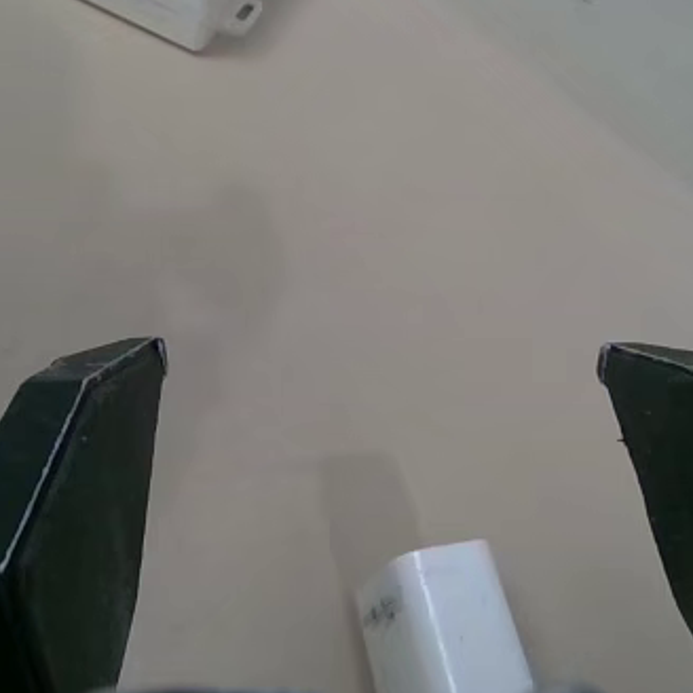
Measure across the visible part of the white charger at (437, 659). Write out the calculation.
Actual size ~ 3.2 cm
Endpoints: (373, 675), (519, 640)
Size in the image = sqrt((519 - 373)**2 + (675 - 640)**2) = 150 px
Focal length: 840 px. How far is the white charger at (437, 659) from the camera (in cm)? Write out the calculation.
Distance from the camera = focal length * actual size / size in the image = 840 * 3.2 / 150 = 17.9 cm
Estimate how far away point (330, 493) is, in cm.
20.5
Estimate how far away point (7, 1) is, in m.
0.270
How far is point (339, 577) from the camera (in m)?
0.195
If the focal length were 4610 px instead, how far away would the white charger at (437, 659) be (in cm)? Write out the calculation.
Distance from the camera = focal length * actual size / size in the image = 4610 * 3.2 / 150 = 98.3 cm
